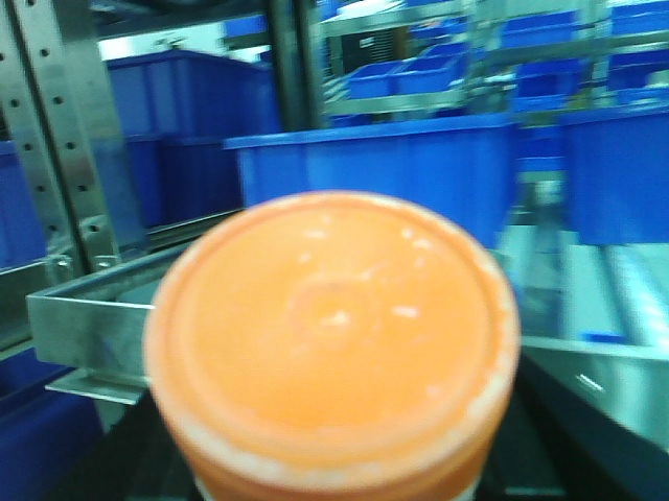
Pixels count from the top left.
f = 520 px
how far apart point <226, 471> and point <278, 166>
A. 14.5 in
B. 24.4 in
B
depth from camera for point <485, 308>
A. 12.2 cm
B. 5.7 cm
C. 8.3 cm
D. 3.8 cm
C
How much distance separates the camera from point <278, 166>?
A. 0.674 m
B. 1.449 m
A
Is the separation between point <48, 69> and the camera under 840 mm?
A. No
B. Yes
B
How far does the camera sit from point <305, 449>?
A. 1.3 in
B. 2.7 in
B
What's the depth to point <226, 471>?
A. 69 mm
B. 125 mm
A
